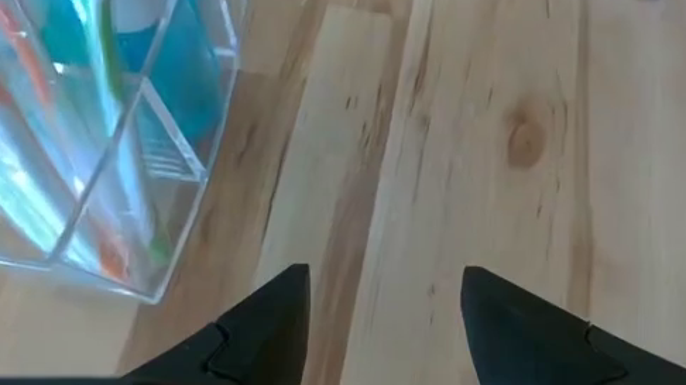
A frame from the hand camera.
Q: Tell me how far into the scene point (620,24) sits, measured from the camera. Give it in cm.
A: 24.5
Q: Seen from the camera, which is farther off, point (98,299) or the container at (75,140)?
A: point (98,299)
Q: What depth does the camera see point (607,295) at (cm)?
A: 19.4
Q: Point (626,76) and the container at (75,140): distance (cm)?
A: 24.8
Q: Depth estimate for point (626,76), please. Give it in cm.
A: 23.3
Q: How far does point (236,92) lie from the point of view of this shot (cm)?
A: 22.7
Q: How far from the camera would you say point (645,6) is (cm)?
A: 24.9
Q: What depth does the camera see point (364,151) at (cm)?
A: 21.6
